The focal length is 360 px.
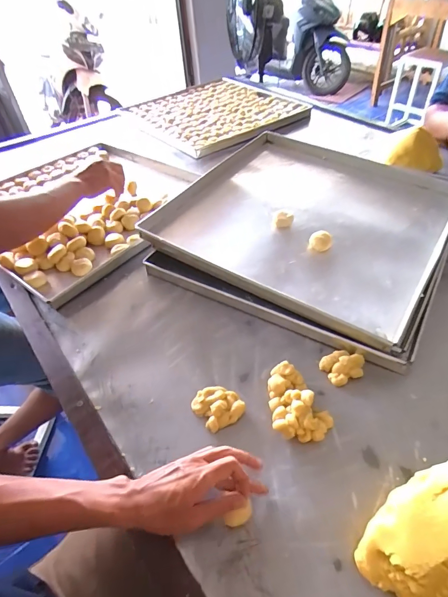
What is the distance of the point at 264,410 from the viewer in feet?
1.65

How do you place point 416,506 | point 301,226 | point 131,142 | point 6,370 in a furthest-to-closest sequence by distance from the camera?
point 131,142 → point 6,370 → point 301,226 → point 416,506

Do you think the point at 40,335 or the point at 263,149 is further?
the point at 263,149

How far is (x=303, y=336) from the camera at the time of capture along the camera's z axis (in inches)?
23.19

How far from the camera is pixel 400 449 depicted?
0.45m

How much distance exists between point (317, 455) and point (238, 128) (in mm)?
1047

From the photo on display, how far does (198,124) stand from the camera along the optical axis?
1.23 metres

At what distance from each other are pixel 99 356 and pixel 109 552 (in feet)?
0.91

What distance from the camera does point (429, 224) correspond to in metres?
0.73

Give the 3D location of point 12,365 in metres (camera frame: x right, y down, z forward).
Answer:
(-0.495, 0.157, 0.866)

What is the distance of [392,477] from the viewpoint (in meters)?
0.43

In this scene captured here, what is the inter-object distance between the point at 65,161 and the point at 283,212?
71.7 centimetres

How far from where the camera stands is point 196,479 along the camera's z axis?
0.38 metres

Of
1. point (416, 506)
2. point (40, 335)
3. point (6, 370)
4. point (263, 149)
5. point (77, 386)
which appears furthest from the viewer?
point (263, 149)

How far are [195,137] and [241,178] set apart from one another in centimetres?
38.2

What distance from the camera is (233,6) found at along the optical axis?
5.397ft

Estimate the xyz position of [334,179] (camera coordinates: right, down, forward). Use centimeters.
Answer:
(26.2, -28.1, 85.2)

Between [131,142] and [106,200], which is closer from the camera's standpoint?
[106,200]

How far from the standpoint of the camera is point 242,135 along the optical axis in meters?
1.15

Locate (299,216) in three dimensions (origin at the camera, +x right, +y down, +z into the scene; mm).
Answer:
(156, -169, 740)

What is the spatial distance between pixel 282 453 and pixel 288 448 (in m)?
0.01

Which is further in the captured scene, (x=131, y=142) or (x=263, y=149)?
(x=131, y=142)

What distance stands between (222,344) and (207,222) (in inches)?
11.69
